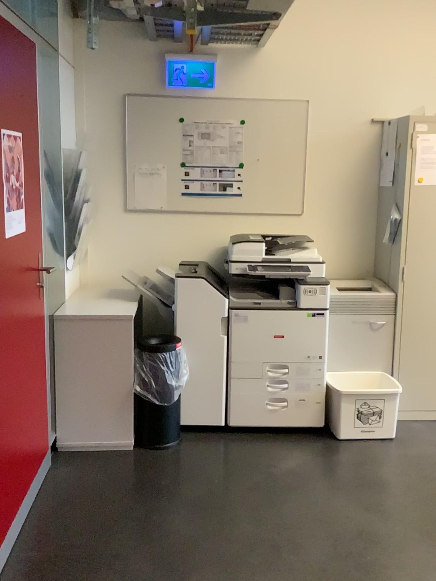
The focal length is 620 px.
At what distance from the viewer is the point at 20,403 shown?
2.67 m

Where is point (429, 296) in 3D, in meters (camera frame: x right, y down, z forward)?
(1.31, 0.04, 3.79)

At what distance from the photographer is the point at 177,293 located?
3658mm

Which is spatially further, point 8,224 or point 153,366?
point 153,366

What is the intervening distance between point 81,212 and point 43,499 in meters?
1.72

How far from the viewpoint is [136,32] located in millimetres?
3895

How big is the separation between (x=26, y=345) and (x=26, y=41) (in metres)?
1.32

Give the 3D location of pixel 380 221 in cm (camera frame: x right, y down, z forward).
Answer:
(111, -47, 419)

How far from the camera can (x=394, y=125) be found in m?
4.03

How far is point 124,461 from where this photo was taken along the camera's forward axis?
130 inches

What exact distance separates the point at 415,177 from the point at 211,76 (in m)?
1.44

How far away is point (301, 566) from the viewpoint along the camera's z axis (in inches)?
96.4

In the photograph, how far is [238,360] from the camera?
3.61 meters

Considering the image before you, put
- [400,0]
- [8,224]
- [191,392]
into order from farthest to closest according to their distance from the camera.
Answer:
[400,0]
[191,392]
[8,224]

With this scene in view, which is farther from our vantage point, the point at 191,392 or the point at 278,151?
the point at 278,151

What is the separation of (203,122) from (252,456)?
211cm

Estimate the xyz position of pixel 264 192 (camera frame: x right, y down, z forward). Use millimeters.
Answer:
(310, -659, 4108)

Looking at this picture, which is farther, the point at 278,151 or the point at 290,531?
the point at 278,151

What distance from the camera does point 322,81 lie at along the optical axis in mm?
3989

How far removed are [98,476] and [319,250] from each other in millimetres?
2057

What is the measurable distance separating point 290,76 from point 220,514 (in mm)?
2712

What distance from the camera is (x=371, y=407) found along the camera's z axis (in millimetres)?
3595

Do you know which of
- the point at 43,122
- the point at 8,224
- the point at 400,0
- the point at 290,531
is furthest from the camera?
the point at 400,0
